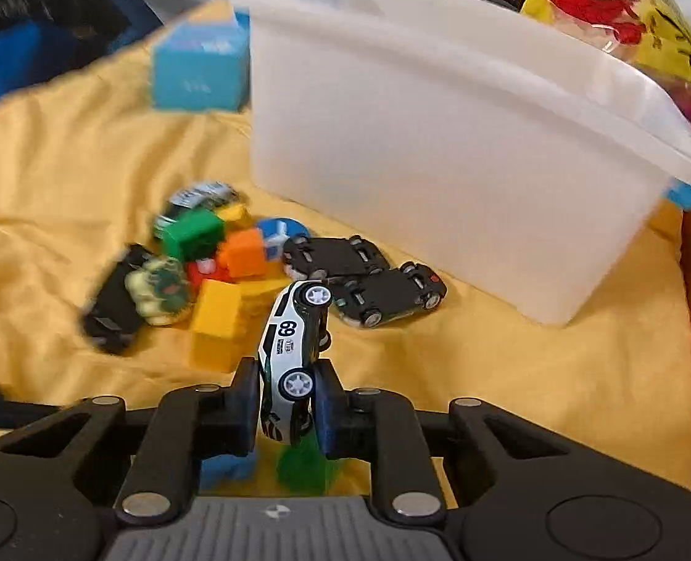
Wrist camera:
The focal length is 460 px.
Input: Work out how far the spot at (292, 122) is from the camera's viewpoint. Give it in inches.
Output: 10.3
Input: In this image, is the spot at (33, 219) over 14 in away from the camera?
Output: no
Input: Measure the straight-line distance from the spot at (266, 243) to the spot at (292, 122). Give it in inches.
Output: 3.0
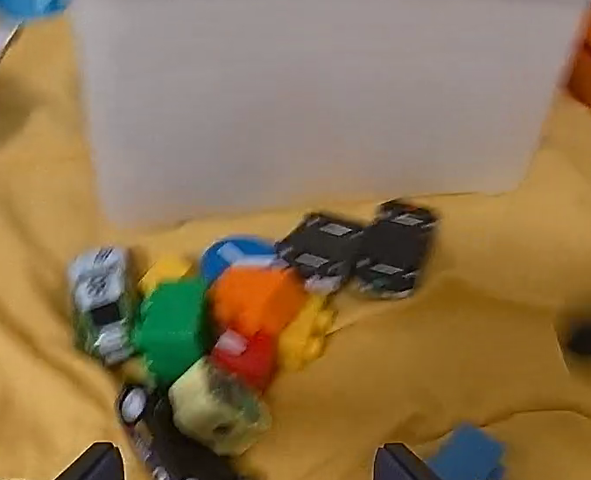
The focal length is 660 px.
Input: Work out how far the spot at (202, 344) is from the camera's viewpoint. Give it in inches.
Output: 8.9
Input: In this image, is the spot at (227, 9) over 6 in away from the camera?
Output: yes
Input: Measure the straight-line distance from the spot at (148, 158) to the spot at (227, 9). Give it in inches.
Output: 3.0
